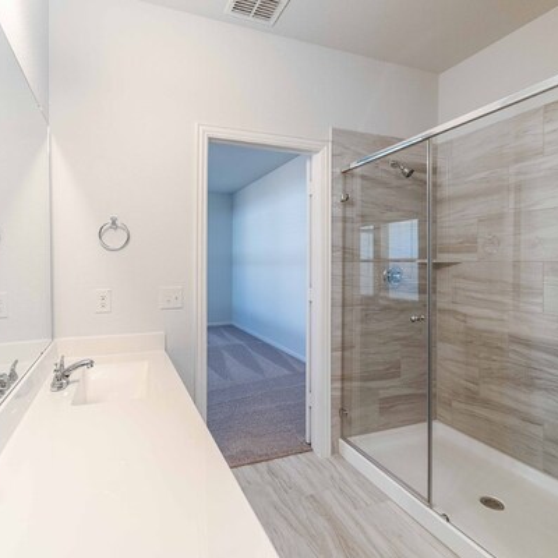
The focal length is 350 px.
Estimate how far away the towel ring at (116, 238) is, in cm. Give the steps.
Opposite edges: (101, 247), (126, 225)
True size ~ 17.2 cm
Size in pixels = sqrt((126 - 101)**2 + (247 - 225)**2) = 33 px
Depth = focal length * true size / size in pixels = 350 * 17.2 / 33 = 182.4 cm
